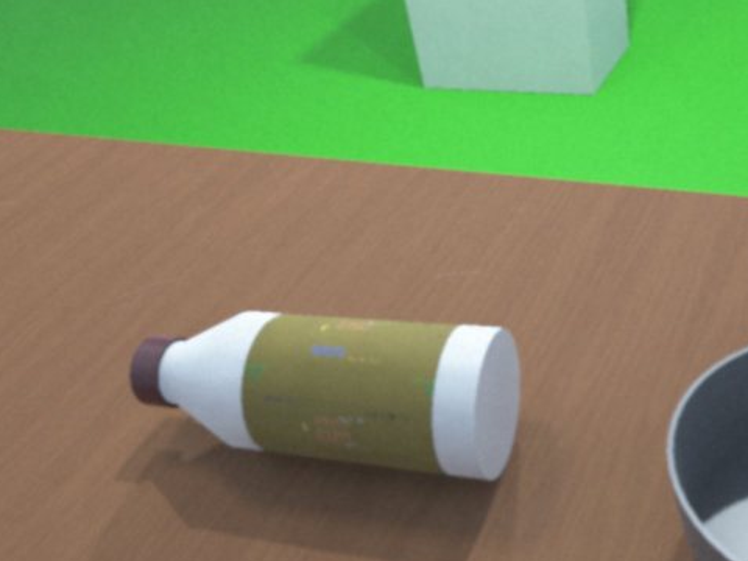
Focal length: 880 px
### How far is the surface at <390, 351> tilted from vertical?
Roughly 80 degrees

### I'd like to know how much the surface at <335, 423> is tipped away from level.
Roughly 70 degrees

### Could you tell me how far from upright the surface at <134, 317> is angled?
Roughly 90 degrees

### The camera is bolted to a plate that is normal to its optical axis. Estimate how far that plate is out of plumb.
Roughly 35 degrees

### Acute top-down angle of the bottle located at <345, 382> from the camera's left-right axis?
Roughly 22 degrees

